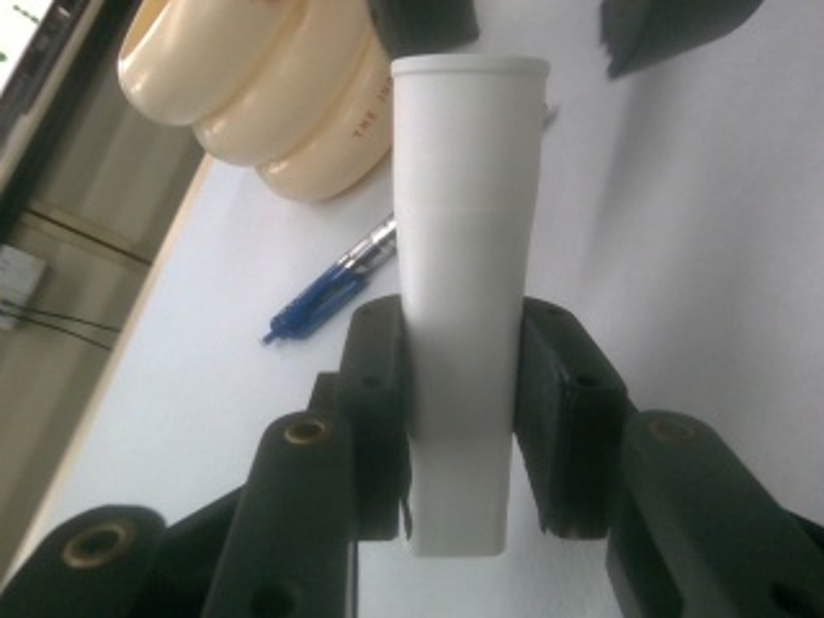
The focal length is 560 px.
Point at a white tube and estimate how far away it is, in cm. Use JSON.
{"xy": [467, 96], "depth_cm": 7.8}
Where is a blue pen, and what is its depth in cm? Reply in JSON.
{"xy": [323, 299], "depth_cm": 22.1}
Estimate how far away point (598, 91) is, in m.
0.171
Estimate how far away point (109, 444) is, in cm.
33.6
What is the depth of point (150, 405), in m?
0.316
